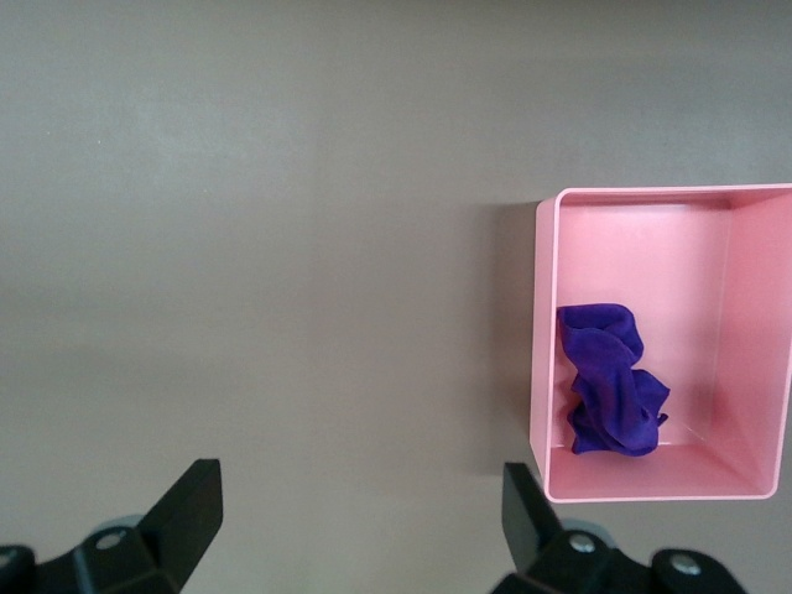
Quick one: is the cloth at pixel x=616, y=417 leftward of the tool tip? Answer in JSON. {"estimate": false}
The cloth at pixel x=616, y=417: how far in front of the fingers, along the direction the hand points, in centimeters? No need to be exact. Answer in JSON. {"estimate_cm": 34}
